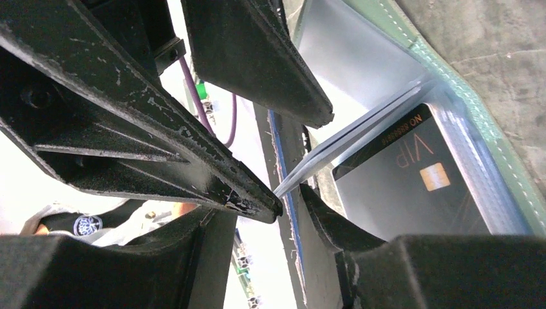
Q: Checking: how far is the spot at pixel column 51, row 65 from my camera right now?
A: 0.062 metres
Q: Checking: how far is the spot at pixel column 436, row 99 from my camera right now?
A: 0.099 metres
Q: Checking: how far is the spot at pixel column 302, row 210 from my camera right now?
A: 0.107 metres
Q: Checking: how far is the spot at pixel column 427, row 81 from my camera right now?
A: 0.104 metres
